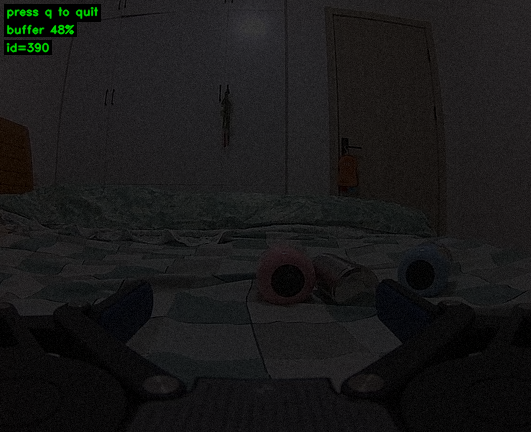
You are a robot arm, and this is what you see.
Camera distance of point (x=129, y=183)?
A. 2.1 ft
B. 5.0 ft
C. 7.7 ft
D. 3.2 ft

C

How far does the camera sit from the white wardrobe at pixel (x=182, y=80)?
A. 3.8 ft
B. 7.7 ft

B

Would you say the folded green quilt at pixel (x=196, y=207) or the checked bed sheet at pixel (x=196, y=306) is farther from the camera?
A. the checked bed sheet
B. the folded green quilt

B

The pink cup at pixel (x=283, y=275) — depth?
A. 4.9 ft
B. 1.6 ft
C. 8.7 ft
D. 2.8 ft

B

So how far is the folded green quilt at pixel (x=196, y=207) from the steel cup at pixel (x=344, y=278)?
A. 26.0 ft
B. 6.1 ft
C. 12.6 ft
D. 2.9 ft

D

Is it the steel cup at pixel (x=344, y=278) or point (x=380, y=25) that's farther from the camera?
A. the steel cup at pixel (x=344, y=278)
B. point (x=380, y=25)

B

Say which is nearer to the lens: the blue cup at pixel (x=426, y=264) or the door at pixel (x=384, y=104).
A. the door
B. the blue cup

B

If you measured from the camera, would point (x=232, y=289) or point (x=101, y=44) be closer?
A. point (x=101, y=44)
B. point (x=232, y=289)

B

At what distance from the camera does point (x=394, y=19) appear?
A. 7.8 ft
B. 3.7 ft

A

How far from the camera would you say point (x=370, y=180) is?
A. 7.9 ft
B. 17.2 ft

A

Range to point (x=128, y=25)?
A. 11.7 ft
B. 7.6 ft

B

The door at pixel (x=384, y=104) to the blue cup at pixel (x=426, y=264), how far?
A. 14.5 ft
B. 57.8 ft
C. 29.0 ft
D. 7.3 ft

D

